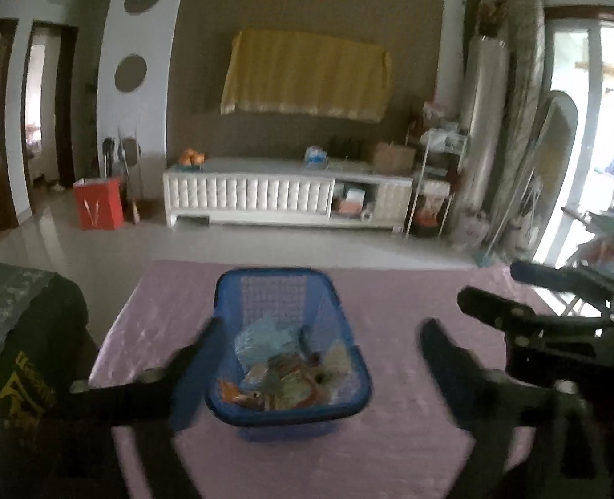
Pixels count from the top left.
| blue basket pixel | x=349, y=409 |
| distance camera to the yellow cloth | 154 cm |
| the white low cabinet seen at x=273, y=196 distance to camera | 166 cm |
